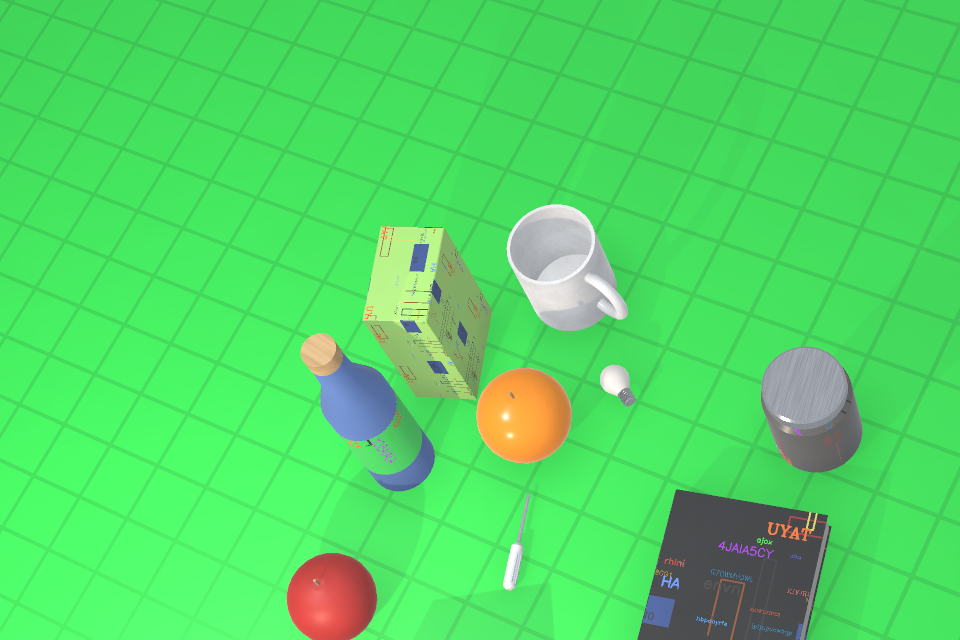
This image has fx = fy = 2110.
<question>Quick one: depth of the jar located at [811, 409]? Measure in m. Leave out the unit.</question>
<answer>1.69</answer>
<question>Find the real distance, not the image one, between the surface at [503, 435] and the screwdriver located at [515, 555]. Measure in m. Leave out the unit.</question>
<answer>0.10</answer>
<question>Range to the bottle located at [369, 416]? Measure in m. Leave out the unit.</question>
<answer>1.74</answer>
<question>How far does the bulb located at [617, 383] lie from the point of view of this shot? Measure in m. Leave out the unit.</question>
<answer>1.83</answer>
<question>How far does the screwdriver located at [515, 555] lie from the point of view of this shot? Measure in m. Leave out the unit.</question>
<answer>1.80</answer>
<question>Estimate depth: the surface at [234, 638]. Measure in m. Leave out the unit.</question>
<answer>1.85</answer>
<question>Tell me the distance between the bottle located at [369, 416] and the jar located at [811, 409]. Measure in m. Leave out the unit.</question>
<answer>0.36</answer>
